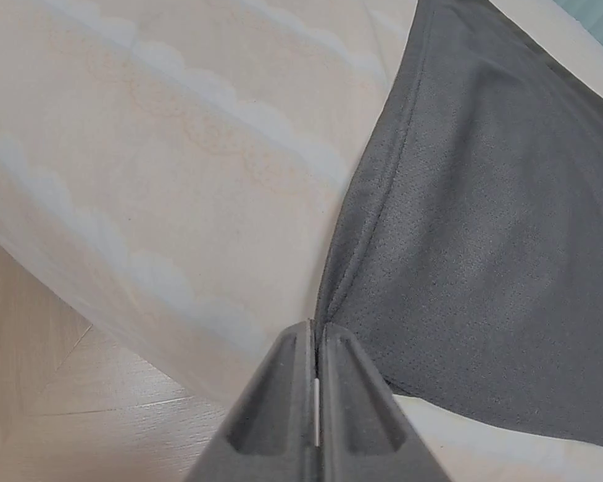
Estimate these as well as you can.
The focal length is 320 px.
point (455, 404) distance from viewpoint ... 0.117 metres
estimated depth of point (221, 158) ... 0.120 metres
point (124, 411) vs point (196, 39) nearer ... Point (196, 39)
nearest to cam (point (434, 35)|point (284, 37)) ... Point (284, 37)
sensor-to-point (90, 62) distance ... 0.113 metres
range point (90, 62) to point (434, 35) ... 0.236 metres
